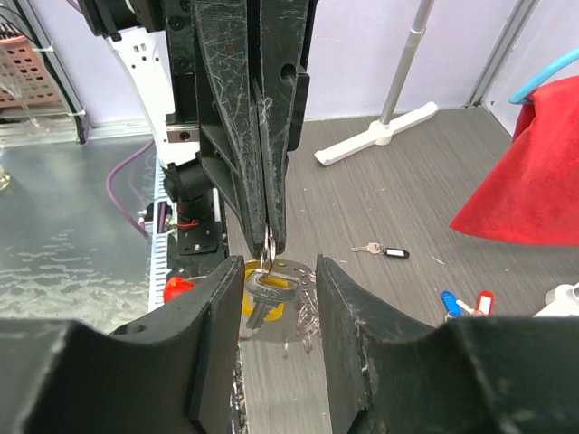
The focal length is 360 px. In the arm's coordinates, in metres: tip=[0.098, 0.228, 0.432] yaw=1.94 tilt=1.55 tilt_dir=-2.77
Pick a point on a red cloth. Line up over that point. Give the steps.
Red cloth: at (526, 203)
Where the gripper would land: (278, 283)
Error right in the picture: about 0.325 m
Error up in the picture: about 0.226 m
Picture right, in the arm's axes = (cos(yaw), sin(yaw)) = (cos(1.94), sin(1.94)) = (-0.361, 0.933)
Picture up, in the arm's axes = (-sin(yaw), cos(yaw)) = (-0.933, -0.361)
Move = error right * picture right + error up * picture up = 0.325 * (-0.361, 0.933) + 0.226 * (-0.933, -0.361) = (-0.328, 0.222) m
Target = tip + move = (0.098, 0.228) + (-0.328, 0.222) = (-0.230, 0.450) m
Distance to move = sqrt((-0.328)^2 + 0.222^2) = 0.396 m
Already lined up (within 0.02 m)? 0.396 >= 0.02, so no
